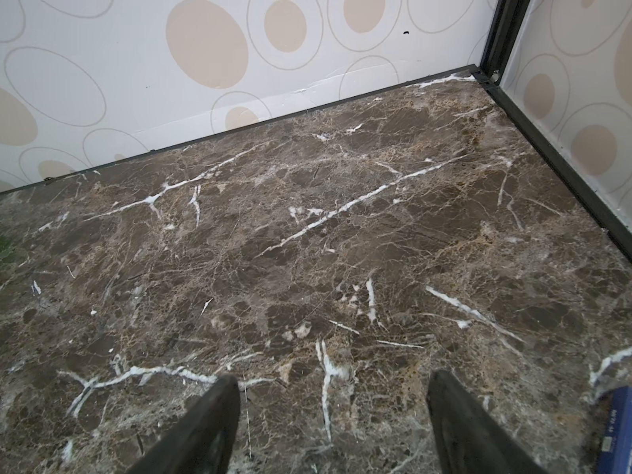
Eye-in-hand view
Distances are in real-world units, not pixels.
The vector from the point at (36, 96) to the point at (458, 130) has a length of 23 inches.
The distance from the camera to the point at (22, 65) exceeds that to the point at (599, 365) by 7 inches.
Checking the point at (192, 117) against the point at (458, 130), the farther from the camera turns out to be the point at (192, 117).
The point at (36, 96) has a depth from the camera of 16 inches.
